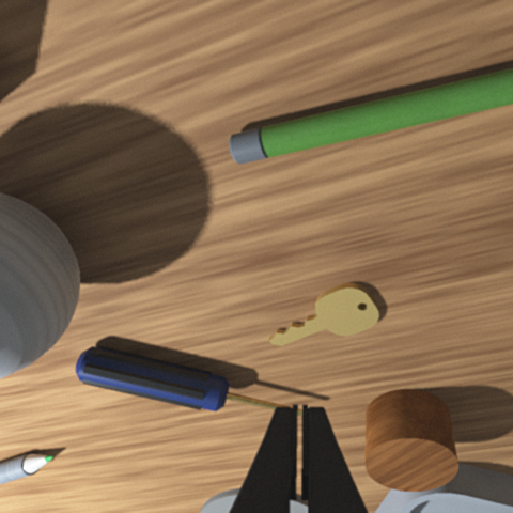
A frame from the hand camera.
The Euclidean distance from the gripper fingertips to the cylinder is 0.110 meters.
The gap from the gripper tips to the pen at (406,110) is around 0.091 meters.
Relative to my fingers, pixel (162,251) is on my left.
